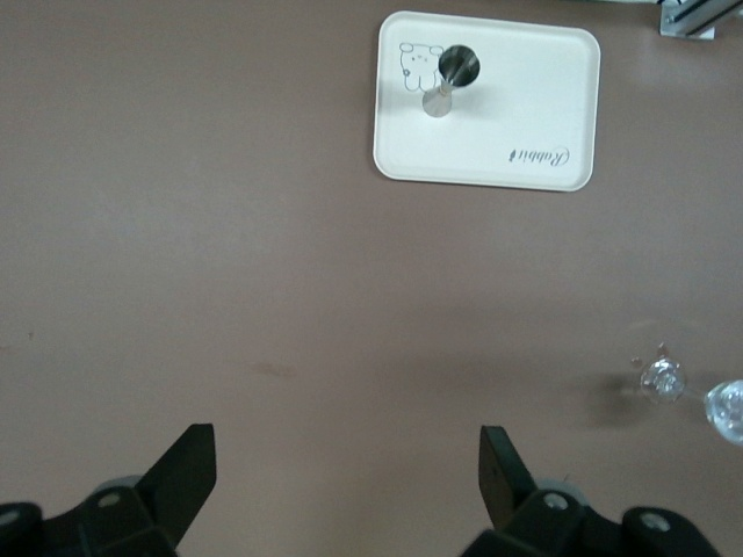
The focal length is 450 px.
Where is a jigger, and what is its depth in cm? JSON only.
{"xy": [457, 63], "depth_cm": 49.0}
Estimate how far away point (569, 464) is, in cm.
66.1
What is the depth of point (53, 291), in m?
0.58
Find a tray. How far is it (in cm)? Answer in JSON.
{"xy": [519, 128], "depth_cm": 62.2}
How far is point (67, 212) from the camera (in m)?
0.58
